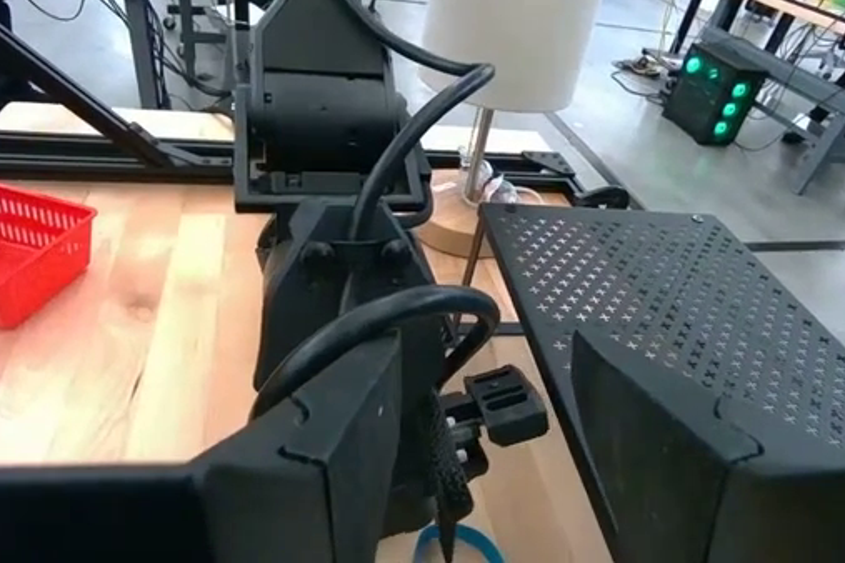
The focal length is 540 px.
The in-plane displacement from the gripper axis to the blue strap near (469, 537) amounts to 0.6 centimeters to the right and 23.4 centimeters down.
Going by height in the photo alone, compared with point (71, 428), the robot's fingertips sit higher.
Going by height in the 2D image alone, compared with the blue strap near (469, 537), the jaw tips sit higher.
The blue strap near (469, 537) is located 28.8 centimeters from the end effector's fingertips.
